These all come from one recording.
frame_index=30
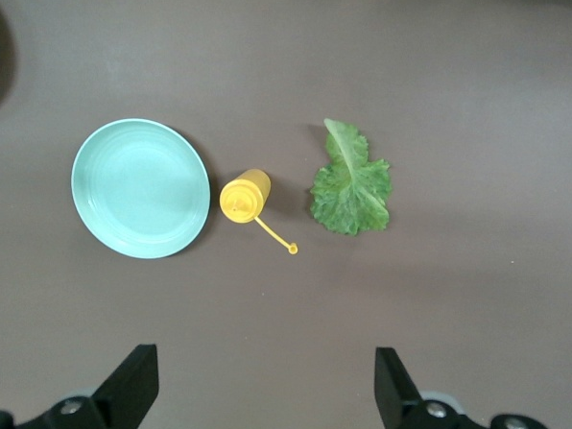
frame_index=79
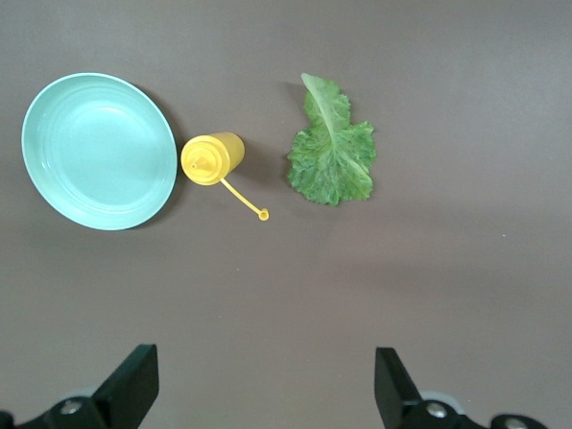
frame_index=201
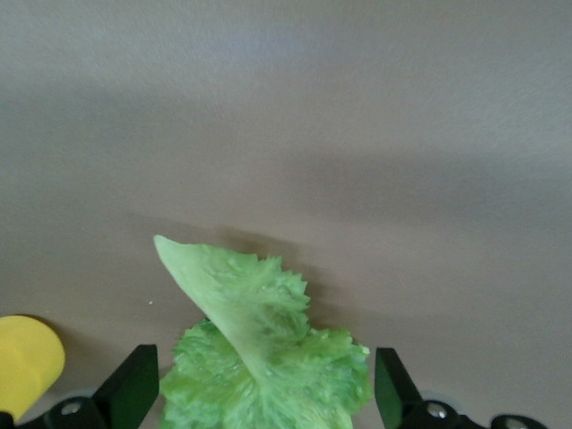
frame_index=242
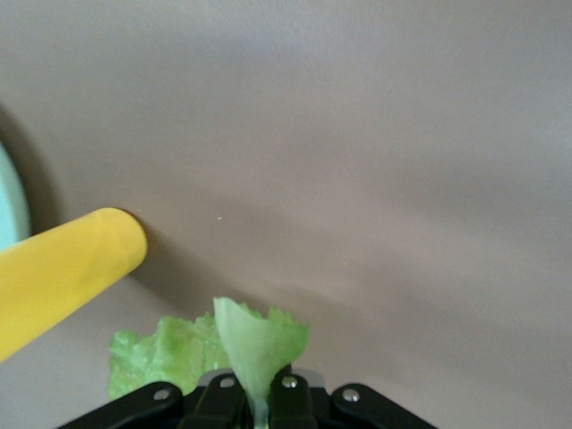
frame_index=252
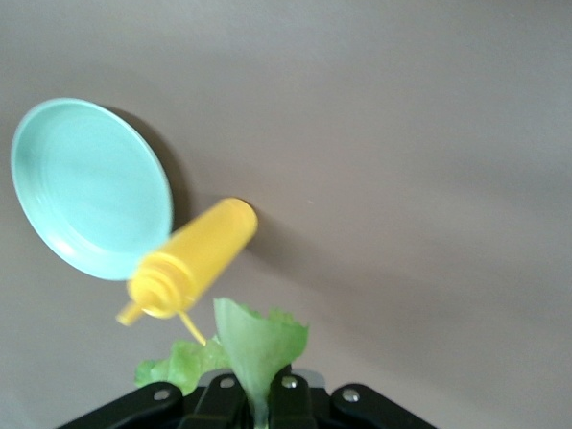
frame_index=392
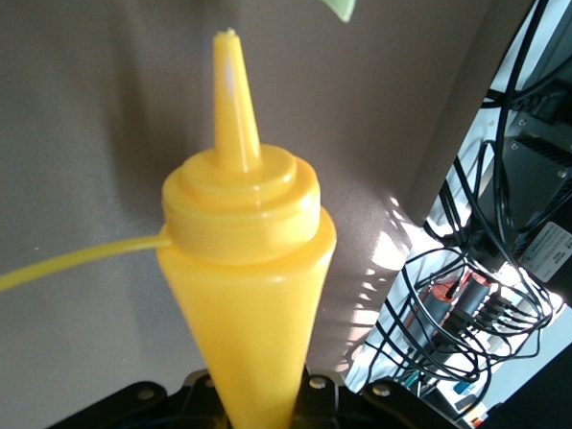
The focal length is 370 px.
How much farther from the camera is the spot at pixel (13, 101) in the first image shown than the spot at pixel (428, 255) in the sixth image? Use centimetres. 15.2 cm
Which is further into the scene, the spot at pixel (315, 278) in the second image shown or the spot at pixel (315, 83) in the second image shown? the spot at pixel (315, 278) in the second image shown
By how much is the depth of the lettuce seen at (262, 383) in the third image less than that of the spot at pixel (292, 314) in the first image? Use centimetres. 40.8 cm
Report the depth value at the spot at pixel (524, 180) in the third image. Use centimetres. 16.7 cm
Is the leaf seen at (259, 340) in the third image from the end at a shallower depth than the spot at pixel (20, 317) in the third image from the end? yes
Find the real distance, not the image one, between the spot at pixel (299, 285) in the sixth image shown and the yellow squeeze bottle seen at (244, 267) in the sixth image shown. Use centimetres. 1.7 cm
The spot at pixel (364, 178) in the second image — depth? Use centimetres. 48.0 cm
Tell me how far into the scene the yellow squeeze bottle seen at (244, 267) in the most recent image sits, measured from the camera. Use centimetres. 9.5 cm
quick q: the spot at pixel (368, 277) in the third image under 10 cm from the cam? no
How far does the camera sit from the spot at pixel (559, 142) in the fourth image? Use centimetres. 17.0 cm
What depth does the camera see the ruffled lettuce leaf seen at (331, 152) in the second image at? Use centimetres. 47.1 cm
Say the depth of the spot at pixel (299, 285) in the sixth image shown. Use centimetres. 10.1 cm
